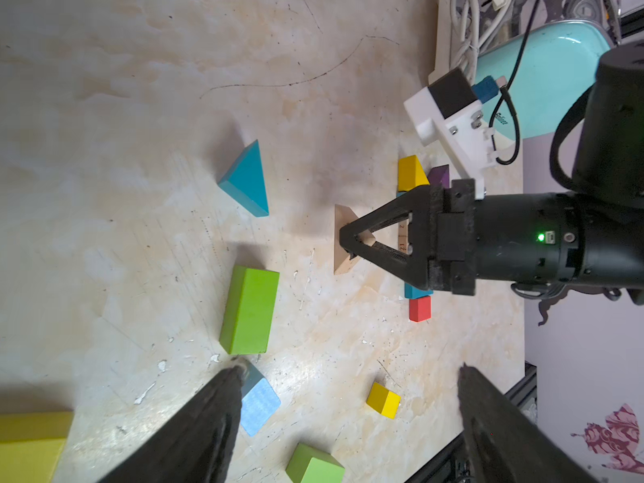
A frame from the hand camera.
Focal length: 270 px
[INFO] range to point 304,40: 270 millimeters
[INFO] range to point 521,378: 610 millimeters
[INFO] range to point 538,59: 294 millimeters
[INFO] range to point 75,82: 178 millimeters
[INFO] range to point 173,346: 212 millimeters
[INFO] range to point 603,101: 118 millimeters
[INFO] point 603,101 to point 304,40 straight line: 251 millimeters
